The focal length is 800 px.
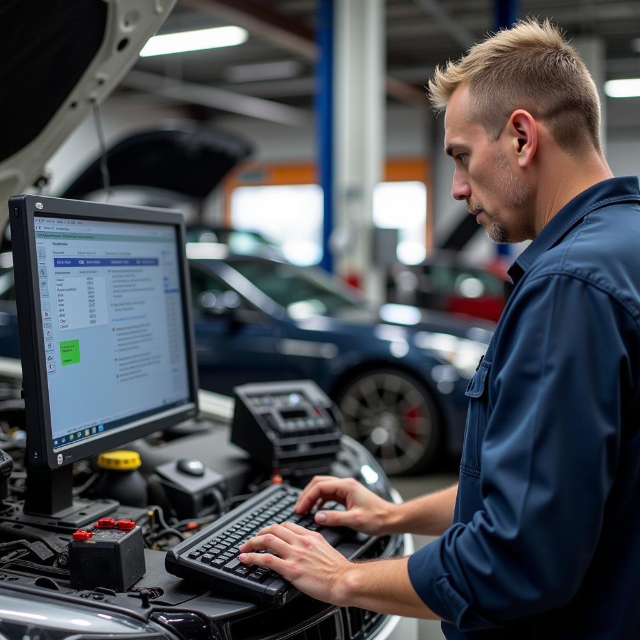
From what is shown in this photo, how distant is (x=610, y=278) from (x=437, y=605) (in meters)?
0.48

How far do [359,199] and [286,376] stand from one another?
329 cm

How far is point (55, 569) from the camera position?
1.27 m

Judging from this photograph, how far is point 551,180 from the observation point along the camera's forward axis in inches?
45.5

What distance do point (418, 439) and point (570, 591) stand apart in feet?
12.7

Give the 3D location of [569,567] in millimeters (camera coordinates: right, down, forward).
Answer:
(301, 299, 962)

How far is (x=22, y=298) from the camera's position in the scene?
1.29 meters

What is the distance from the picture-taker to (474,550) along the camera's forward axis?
1007mm

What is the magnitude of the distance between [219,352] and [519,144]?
4.03m

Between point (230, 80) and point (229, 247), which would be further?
point (230, 80)

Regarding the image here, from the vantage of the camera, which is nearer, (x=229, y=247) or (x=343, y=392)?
(x=343, y=392)

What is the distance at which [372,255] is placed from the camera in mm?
7879

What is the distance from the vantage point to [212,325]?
512 centimetres

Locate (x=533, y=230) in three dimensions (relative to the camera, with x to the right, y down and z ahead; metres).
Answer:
(0.33, -0.14, 1.22)

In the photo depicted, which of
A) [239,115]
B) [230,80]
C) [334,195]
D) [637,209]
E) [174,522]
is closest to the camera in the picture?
[637,209]

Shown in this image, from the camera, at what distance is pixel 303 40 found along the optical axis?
32.9ft

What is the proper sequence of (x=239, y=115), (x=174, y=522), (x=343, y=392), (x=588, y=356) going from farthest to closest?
(x=239, y=115) > (x=343, y=392) > (x=174, y=522) > (x=588, y=356)

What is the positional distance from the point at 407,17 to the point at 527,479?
11314 millimetres

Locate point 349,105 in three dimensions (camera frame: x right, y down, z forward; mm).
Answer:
(287, -2122, 7891)

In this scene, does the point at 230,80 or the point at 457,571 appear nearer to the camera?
the point at 457,571

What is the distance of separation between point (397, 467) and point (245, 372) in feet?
3.61

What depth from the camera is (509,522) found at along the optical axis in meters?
0.97

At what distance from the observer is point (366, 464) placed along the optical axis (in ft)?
6.62
